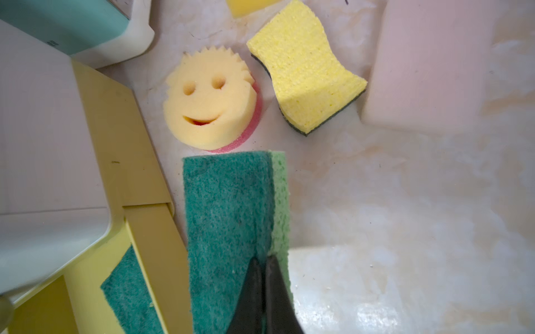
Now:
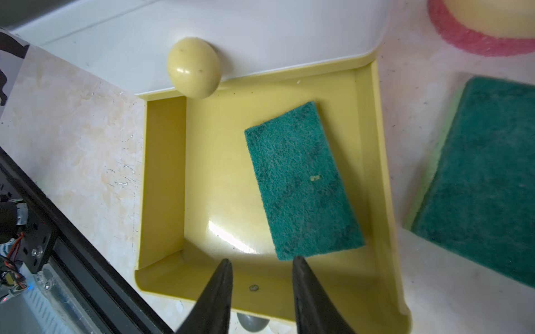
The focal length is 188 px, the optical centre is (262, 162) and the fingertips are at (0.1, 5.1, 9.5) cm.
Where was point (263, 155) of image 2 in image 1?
[118, 301]
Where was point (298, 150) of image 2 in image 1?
[137, 284]
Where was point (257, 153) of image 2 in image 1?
[114, 302]
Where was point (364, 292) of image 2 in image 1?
out of view
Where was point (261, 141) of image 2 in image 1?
[114, 289]
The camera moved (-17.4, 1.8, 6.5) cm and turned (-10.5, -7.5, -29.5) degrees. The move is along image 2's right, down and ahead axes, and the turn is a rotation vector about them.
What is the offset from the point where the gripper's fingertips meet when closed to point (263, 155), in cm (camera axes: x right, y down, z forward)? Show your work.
Same point in image 1: (118, 301)
Lens distortion: small
Corrected for the turn = (118, 301) rotated by (10.5, 7.5, 29.5) degrees = (129, 179)
Shift in x = 129 - 263 = -134 px
Pixels from centre = 129 - 262 = -133 px
Depth = (focal length × move right - pixels from centre × move ahead) / shift = (188 × (-17.4) - (-133) × 6.5) / (-134) = (-3271.2 - (-864.5)) / (-134) = -2406.7 / (-134) = 18.0 cm
Right of the camera = (x - centre x) × depth / focal length = (263 - 262) × 18.0 / 188 = 0.1 cm
Down from the camera = (y - centre y) × depth / focal length = (155 - 162) × 18.0 / 188 = -0.7 cm
Offset = (right, down, depth) - fingertips = (0.1, -0.7, 18.0) - (0.1, 5.1, 9.5) = (0.0, -5.8, 8.5) cm
If I closed now, would that point be between the fingertips? no
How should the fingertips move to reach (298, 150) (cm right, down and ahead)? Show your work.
Same point in image 1: (137, 284)
Lens distortion: small
Corrected for the turn = (137, 284) rotated by (10.5, 7.5, 29.5) degrees = (147, 175)
Shift in x = 147 - 298 = -151 px
Pixels from centre = 147 - 262 = -115 px
Depth = (focal length × move right - pixels from centre × move ahead) / shift = (188 × (-17.4) - (-115) × 6.5) / (-151) = (-3271.2 - (-747.5)) / (-151) = -2523.7 / (-151) = 16.7 cm
Right of the camera = (x - centre x) × depth / focal length = (298 - 262) × 16.7 / 188 = 3.2 cm
Down from the camera = (y - centre y) × depth / focal length = (150 - 162) × 16.7 / 188 = -1.1 cm
Offset = (right, down, depth) - fingertips = (3.2, -1.1, 16.7) - (0.1, 5.1, 9.5) = (3.1, -6.2, 7.2) cm
If I closed now, would that point be between the fingertips? no
